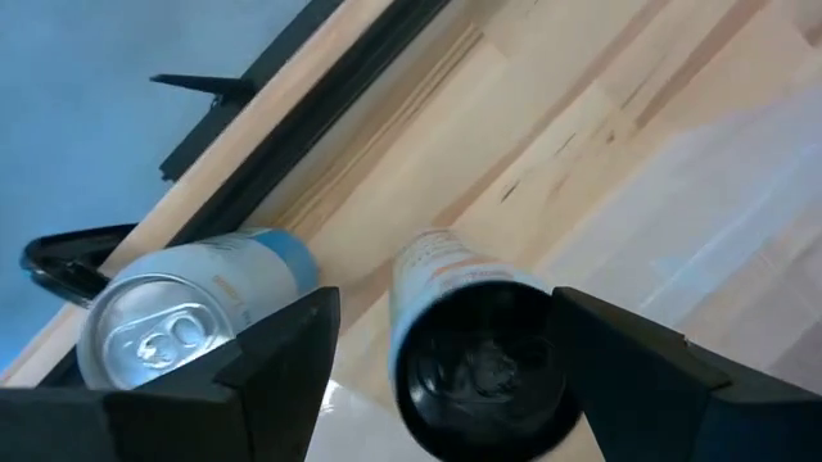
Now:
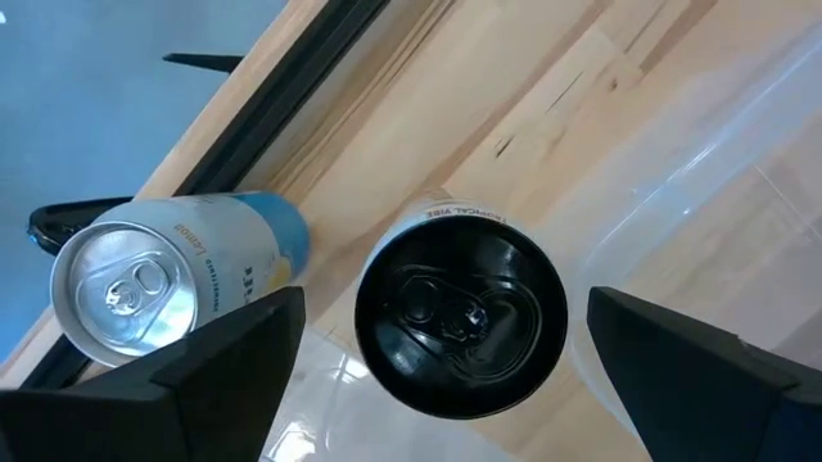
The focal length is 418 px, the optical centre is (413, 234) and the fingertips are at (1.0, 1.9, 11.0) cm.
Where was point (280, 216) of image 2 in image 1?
[294, 254]
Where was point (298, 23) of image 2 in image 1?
[313, 66]
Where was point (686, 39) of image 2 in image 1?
[676, 98]
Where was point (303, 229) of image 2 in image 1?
[314, 264]
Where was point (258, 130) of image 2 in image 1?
[270, 169]
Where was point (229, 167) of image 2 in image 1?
[237, 207]
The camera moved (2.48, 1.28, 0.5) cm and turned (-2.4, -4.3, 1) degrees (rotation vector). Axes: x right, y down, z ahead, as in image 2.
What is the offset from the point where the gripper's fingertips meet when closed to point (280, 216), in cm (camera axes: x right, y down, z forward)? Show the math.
Same point in image 1: (294, 254)
Lens distortion: small
Corrected for the turn = (294, 254) rotated by (2.4, 4.3, -1) degrees = (328, 238)
Disparity in x = 328 - 280 = 48 px
Pixels from centre = 328 - 413 = -85 px
Depth = (focal length · move right - pixels from centre · move ahead) / disparity = (418 · 2.48 - (-85) · 0.5) / 48 = (1036.64 - (-42.5)) / 48 = 1079.14 / 48 = 22.5 cm
Right of the camera = (x - centre x) · depth / focal length = (280 - 413) · 22.5 / 418 = -7.2 cm
Down from the camera = (y - centre y) · depth / focal length = (216 - 234) · 22.5 / 418 = -1.0 cm
Offset = (right, down, depth) - fingertips = (-7.2, -1.0, 22.5) - (1.0, 1.9, 11.0) = (-8.2, -2.9, 11.5) cm
Would closing now pinch that exact spot? no
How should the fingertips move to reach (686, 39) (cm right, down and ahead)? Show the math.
Same point in image 1: (676, 98)
Lens distortion: small
Corrected for the turn = (676, 98) rotated by (2.4, 4.3, -1) degrees = (724, 65)
Disparity in x = 724 - 686 = 38 px
Pixels from centre = 724 - 413 = 311 px
Depth = (focal length · move right - pixels from centre · move ahead) / disparity = (418 · 2.48 - 311 · 0.5) / 38 = (1036.64 - 155.5) / 38 = 881.14 / 38 = 23.2 cm
Right of the camera ≈ 15.3 cm
Down from the camera ≈ -11.1 cm
Offset = (right, down, depth) - fingertips = (15.3, -11.1, 23.2) - (1.0, 1.9, 11.0) = (14.3, -13.0, 12.2) cm
Would closing now pinch that exact spot? no
